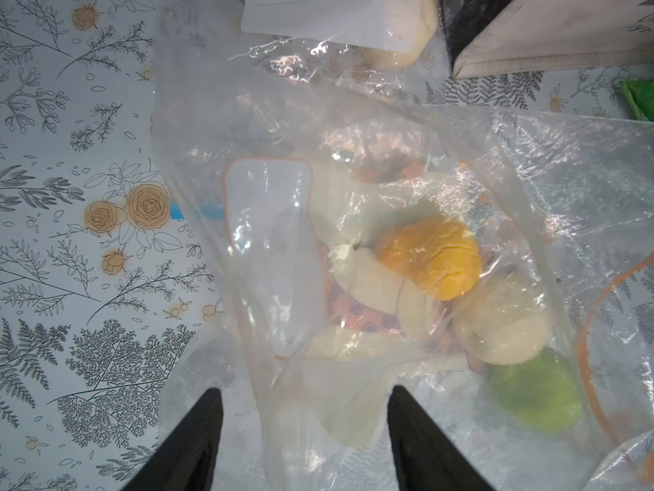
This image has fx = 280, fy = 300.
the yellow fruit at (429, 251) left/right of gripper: right
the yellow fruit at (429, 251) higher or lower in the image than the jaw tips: higher
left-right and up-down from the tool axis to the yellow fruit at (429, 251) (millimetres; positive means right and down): 110, 25
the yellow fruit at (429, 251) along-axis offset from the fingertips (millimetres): 147
